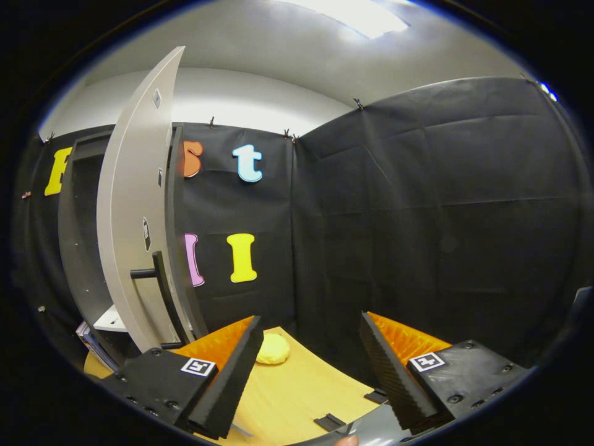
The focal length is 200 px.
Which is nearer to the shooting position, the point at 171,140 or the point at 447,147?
the point at 171,140

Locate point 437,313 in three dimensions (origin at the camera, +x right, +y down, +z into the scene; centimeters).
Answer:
(45.8, 33.8, 46.7)

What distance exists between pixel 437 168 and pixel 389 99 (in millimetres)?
427

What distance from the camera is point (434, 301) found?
48.6 cm

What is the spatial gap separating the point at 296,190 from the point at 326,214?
29.6cm

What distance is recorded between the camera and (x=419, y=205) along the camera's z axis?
566 millimetres

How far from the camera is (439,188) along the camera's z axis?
0.507 m

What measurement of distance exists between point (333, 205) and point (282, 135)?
0.681 metres

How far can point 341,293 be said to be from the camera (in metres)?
0.810

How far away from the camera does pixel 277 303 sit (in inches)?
39.57

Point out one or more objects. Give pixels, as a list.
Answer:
- door (133, 204)

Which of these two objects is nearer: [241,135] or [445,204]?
[445,204]

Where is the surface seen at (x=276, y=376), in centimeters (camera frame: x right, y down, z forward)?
(-7.2, 53.8, 43.6)

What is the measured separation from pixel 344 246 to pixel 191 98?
1.473 m

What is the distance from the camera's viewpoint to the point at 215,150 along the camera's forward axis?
908 mm

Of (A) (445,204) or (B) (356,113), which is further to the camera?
(B) (356,113)

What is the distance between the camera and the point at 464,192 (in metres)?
0.435

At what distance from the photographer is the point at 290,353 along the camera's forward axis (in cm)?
57.0
